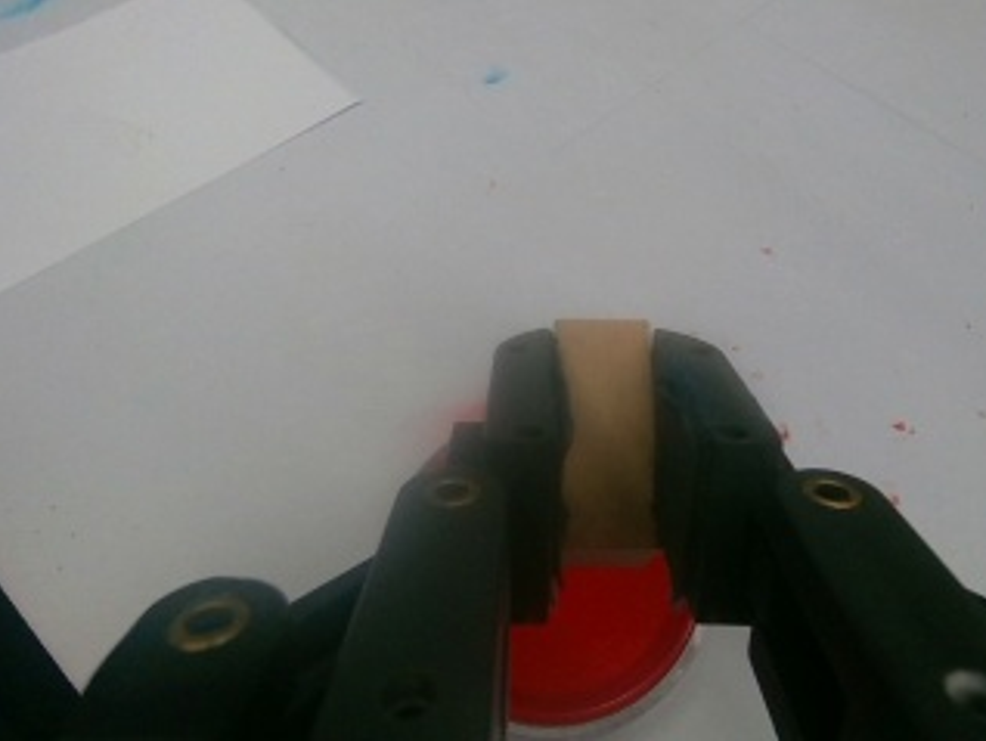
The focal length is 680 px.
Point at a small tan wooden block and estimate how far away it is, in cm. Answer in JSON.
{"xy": [599, 345], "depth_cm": 10.3}
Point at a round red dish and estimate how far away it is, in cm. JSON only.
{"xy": [590, 658], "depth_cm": 15.3}
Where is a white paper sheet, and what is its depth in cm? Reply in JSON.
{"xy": [72, 131], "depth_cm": 23.6}
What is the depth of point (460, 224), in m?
0.232
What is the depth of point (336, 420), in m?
0.192
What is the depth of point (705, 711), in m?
0.164
